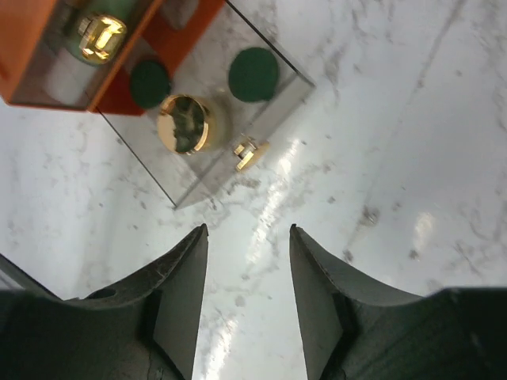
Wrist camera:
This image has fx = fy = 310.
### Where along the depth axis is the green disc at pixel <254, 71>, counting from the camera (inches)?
Close to 11.3 in.

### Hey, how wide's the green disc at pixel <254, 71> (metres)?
The green disc at pixel <254, 71>: about 0.049 m.

